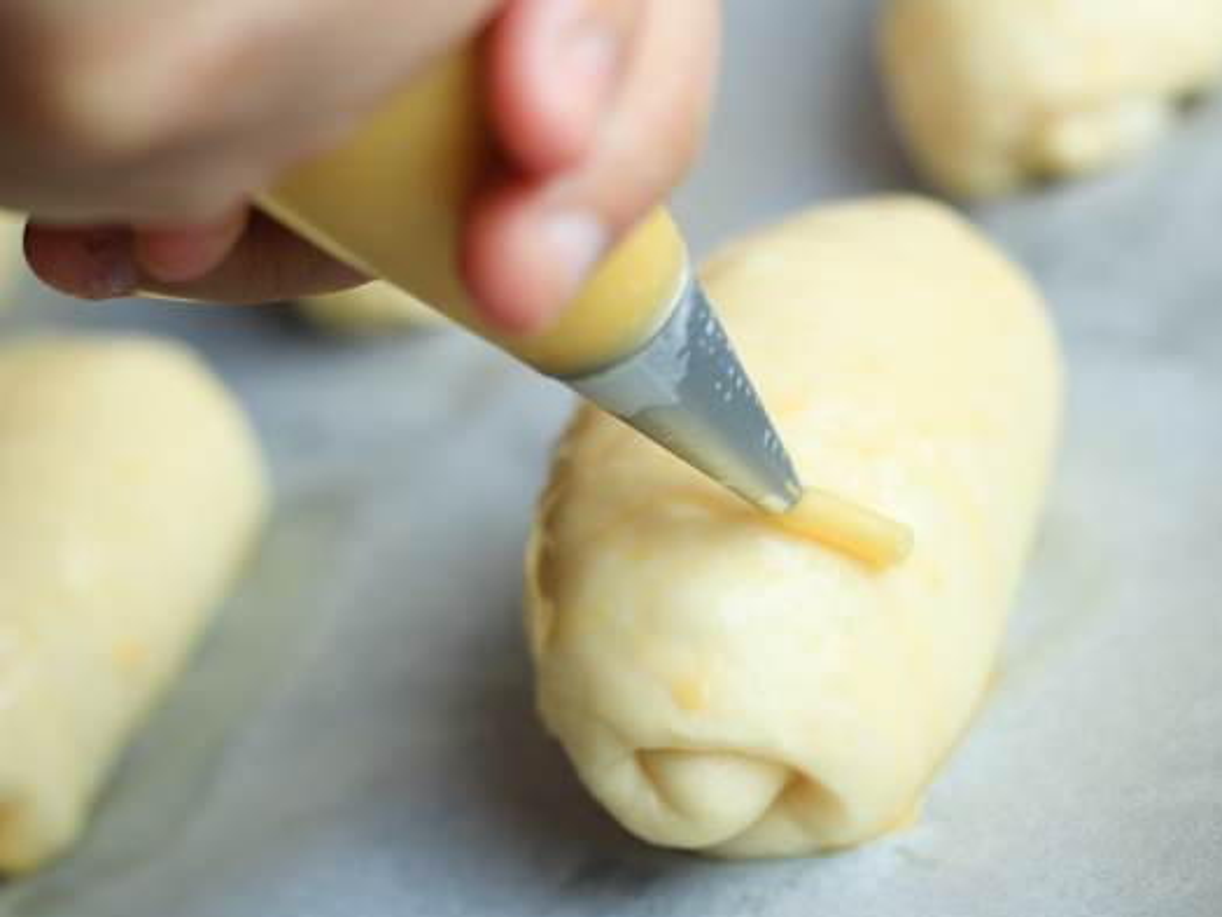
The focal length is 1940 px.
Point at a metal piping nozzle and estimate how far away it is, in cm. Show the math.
Pixel: (698, 404)
Endpoints: (640, 344), (796, 502)
Size in the image = √((796 - 640)² + (502 - 344)²) = 222 px
Physical size ≈ 2.6 cm
Depth = focal length · physical size / size in the image = 1940 · 2.6 / 222 = 22.7 cm
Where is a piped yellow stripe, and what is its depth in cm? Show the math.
Pixel: (850, 528)
Endpoints: (773, 516), (908, 549)
Size in the image = √((908 - 773)² + (549 - 516)²) = 139 px
Physical size ≈ 1.9 cm
Depth = focal length · physical size / size in the image = 1940 · 1.9 / 139 = 26.5 cm
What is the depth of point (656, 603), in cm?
26.1
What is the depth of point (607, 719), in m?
0.26
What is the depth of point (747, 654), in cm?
26.0
